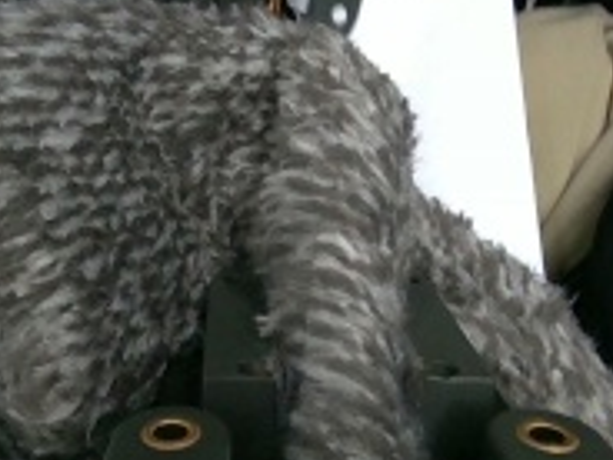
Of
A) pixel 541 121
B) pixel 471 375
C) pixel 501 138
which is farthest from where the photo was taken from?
pixel 541 121

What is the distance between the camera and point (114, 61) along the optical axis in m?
0.085

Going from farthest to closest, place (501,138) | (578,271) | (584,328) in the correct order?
(578,271), (584,328), (501,138)

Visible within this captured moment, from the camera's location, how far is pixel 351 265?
0.076 m

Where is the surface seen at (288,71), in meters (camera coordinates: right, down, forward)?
(-0.002, -0.019, 0.088)

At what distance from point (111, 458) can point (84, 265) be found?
1.02 inches

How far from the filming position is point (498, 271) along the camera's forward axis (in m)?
0.090

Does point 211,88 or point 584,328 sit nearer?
point 211,88

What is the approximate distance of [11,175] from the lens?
78 millimetres

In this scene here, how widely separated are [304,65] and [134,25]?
21mm

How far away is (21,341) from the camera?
77mm

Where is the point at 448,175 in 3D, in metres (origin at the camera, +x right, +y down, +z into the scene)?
(0.033, -0.013, 0.178)

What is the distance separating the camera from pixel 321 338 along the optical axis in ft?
0.235

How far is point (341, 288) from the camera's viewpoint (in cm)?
7.4

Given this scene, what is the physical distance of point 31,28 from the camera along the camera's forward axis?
0.268ft

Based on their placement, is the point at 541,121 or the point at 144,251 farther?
the point at 541,121

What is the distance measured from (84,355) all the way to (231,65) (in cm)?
3.8

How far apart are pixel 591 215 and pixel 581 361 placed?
0.229 m

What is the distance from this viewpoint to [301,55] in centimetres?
8.9

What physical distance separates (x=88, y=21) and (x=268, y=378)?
0.047 metres

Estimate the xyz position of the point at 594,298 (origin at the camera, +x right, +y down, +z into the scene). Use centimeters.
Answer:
(10.2, 2.5, 26.5)

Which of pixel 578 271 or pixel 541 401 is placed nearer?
pixel 541 401
